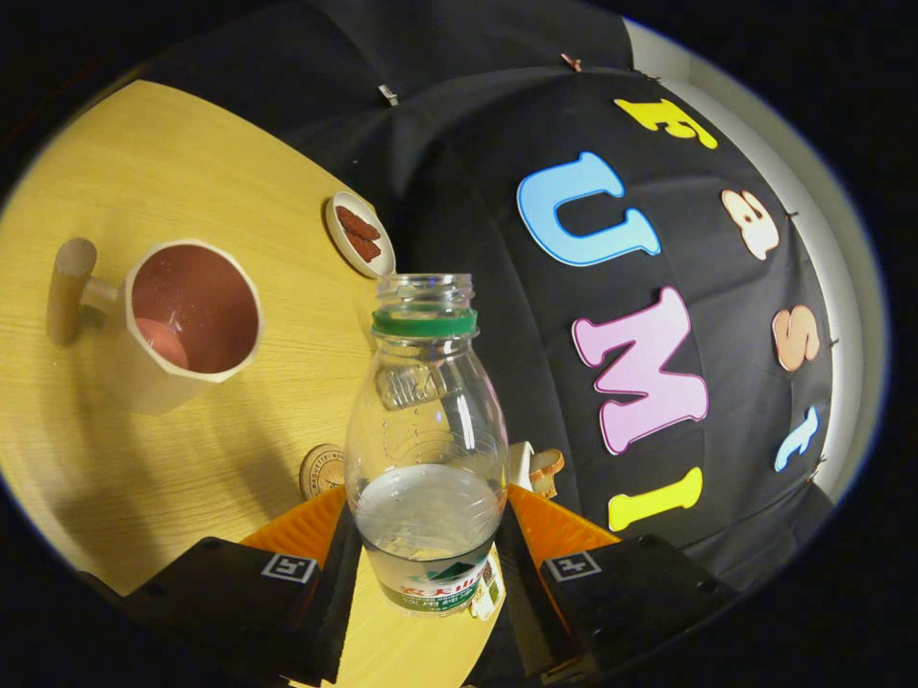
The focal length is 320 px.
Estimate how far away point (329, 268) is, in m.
0.49
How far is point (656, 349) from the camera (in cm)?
56.3
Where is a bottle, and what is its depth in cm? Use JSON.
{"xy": [425, 431], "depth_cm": 8.8}
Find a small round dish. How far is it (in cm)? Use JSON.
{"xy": [382, 266], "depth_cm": 62.9}
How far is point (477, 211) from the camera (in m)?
0.66
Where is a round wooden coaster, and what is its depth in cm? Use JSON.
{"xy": [318, 482], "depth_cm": 28.6}
